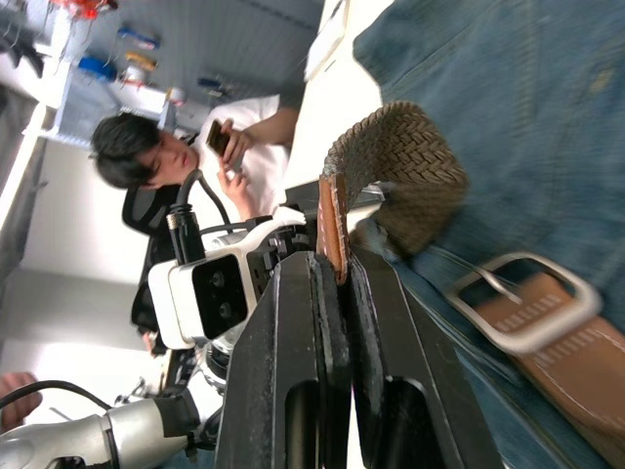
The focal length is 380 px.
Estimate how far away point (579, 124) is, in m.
0.18
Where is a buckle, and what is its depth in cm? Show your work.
Position in the image: (548, 329)
Edge pixels: (478, 327), (570, 271)
Span in pixels = sqrt((570 - 478)^2 + (327 - 271)^2) = 108 px
Physical span ≈ 4.6 cm
Depth = focal length * physical span / span in pixels = 380 * 4.6 / 108 = 16.2 cm
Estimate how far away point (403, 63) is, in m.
0.36
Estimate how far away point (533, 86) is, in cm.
21.2
